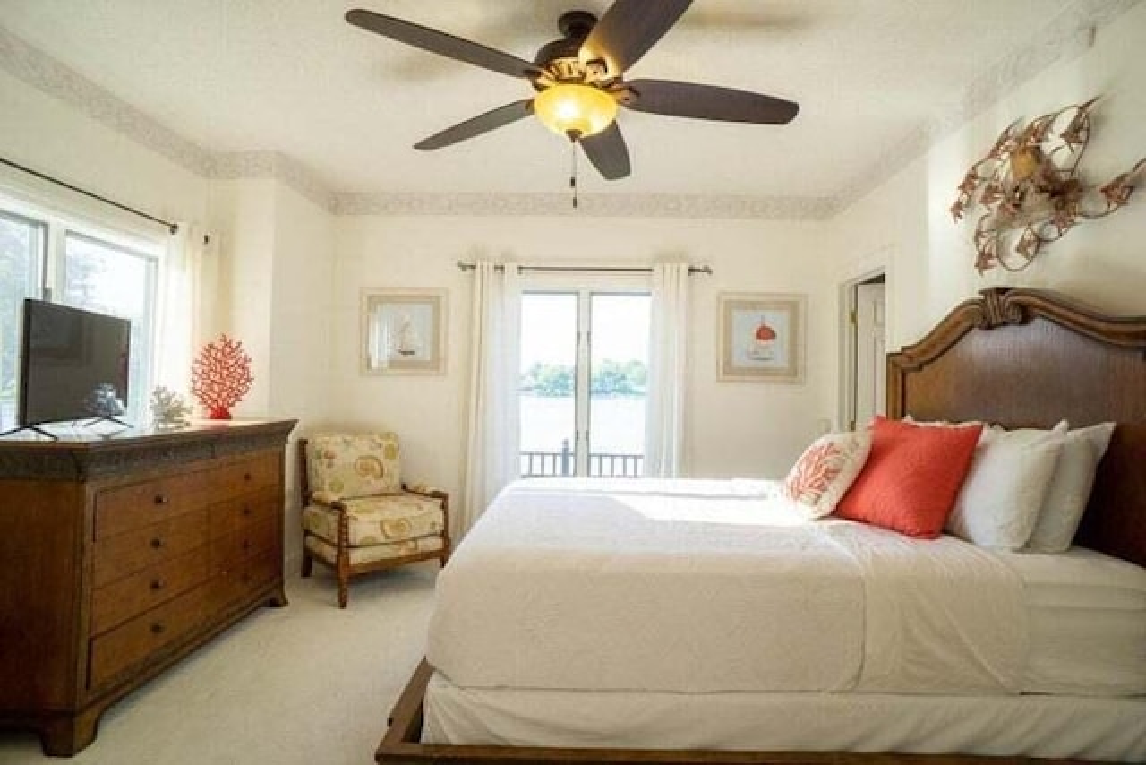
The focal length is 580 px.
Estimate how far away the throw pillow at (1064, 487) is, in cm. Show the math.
Edges: (1092, 425), (1045, 553)
Physical span ≈ 41.3 cm
Apparent span = √((1092 − 1045)² + (553 − 425)²) = 136 px
Distance from the camera = focal length × physical span ÷ apparent span = 580 × 41.3 ÷ 136 = 176.1 cm
